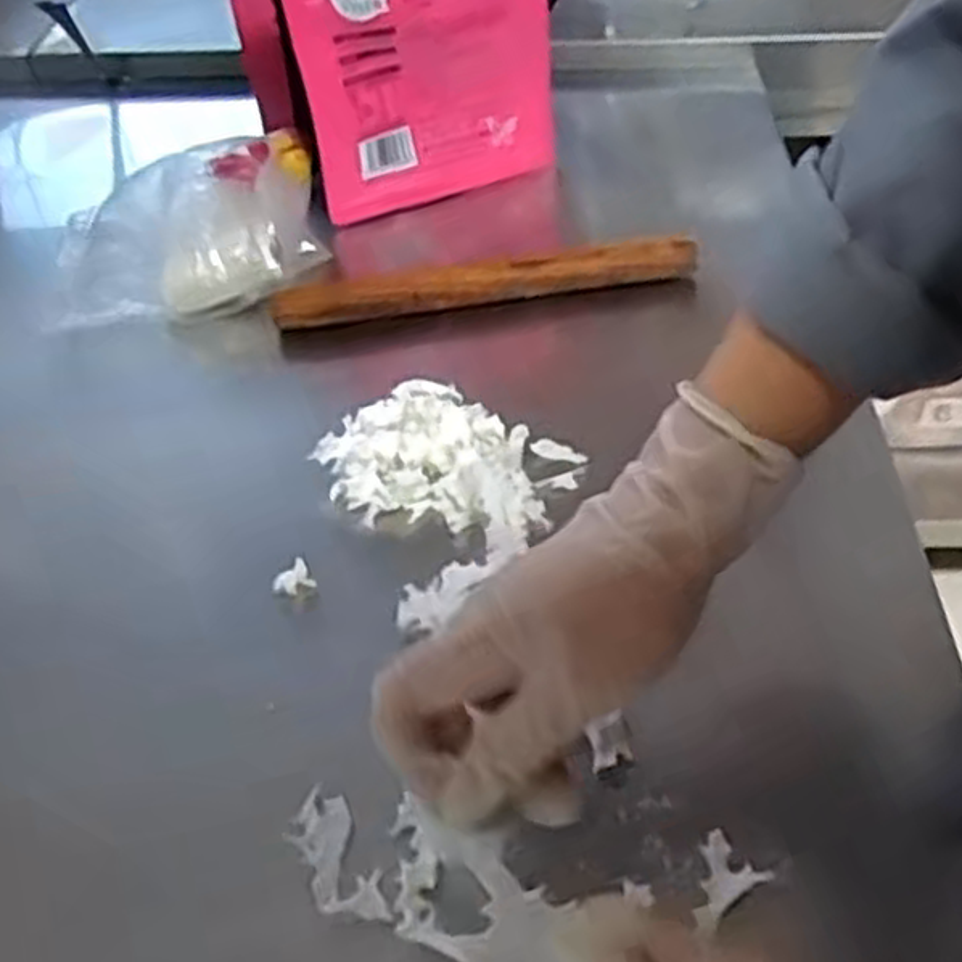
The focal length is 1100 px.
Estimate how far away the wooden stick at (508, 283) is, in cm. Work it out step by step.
Edges: (269, 311), (696, 252)
Real size ≈ 23.7 cm
Apparent size = √((696 - 269)² + (311 - 252)²) = 431 px
Depth = focal length × real size / apparent size = 1100 × 23.7 / 431 = 60.5 cm
